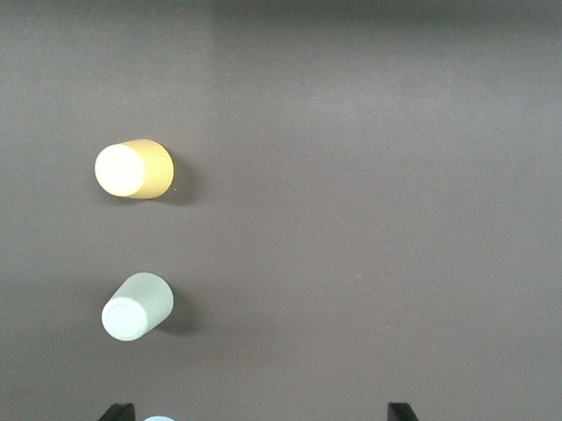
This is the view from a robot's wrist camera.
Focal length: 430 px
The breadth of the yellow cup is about 6.6 cm.
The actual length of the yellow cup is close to 9.7 cm.
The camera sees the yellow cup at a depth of 47.1 cm.
